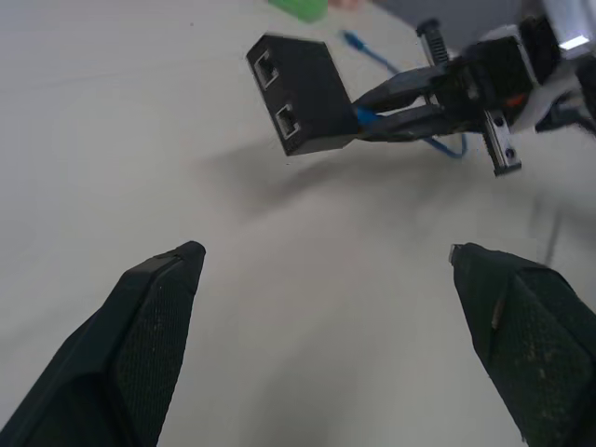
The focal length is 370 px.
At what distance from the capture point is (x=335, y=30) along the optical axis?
0.570 metres

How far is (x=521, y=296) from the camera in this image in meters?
0.070

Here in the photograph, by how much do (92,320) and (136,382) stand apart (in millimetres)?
13

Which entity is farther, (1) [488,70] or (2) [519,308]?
(1) [488,70]

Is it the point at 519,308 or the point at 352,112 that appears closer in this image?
the point at 519,308

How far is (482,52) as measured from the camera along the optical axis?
0.219 meters

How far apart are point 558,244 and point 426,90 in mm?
256

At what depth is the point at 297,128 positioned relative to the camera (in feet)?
0.648

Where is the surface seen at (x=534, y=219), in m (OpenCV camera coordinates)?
(0.256, -0.006, 0.395)

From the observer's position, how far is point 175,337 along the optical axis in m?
0.082

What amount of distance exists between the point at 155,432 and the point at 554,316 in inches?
3.01

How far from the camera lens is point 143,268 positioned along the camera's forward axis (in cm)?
7.7

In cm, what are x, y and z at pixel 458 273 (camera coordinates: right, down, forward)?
(4.3, 1.3, 9.8)

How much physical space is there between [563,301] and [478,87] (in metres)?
0.197

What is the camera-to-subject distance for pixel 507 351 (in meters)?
0.074

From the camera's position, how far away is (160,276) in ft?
0.244

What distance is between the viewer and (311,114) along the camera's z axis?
0.203 metres

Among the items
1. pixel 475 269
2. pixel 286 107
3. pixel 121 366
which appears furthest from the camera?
pixel 286 107

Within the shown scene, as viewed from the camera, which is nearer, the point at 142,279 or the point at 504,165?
the point at 142,279

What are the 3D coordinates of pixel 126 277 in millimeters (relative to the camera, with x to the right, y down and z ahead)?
(-35, 11, 74)

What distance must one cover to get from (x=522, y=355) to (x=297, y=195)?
225 mm

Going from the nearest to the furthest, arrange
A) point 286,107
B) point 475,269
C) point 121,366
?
1. point 121,366
2. point 475,269
3. point 286,107

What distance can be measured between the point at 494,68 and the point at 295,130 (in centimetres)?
12.8
